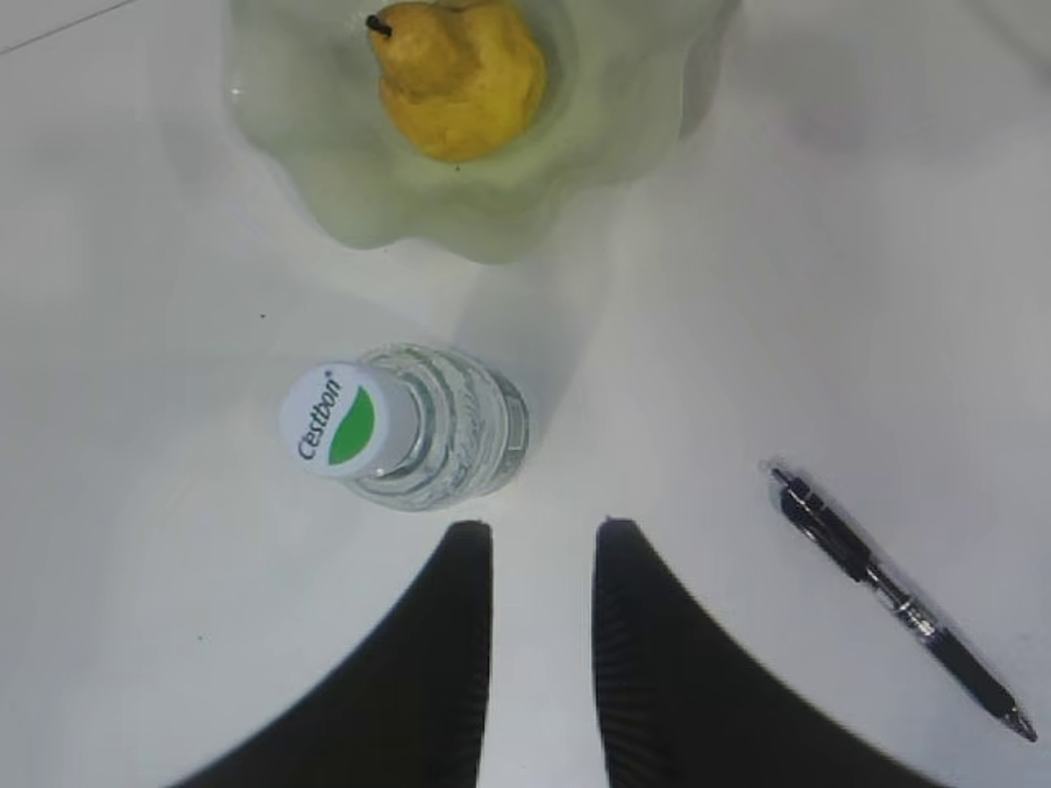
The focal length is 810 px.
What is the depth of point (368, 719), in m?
0.070
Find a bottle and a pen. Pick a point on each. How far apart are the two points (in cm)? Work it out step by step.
Bottle: pixel (414, 426), depth: about 22.7 cm
Pen: pixel (808, 513), depth: about 35.0 cm
Difference across the image: about 16.0 cm
Depth difference = 35.0 - 22.7 = 12.3 cm
Distance = sqrt(difference across the image^2 + depth difference^2) = sqrt(16.0^2 + 12.3^2) = 20.2 cm
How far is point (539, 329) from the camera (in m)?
0.386
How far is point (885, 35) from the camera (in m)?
0.371
